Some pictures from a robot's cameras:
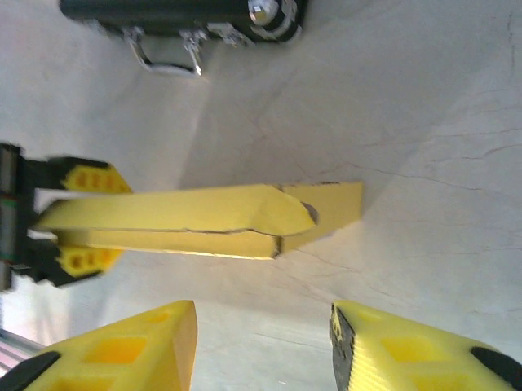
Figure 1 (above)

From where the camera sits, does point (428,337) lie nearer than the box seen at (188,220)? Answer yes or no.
Yes
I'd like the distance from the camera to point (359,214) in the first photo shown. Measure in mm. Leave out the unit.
250
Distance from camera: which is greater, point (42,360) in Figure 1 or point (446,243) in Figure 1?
point (446,243) in Figure 1
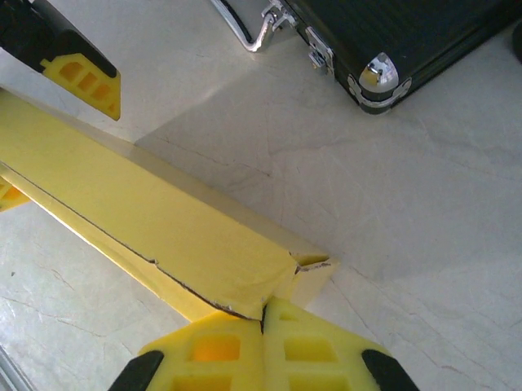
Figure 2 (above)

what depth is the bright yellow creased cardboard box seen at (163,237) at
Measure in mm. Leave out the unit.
101
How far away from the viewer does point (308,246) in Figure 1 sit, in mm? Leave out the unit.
275
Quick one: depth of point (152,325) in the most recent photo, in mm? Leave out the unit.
260
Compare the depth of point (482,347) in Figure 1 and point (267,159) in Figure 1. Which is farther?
point (267,159) in Figure 1
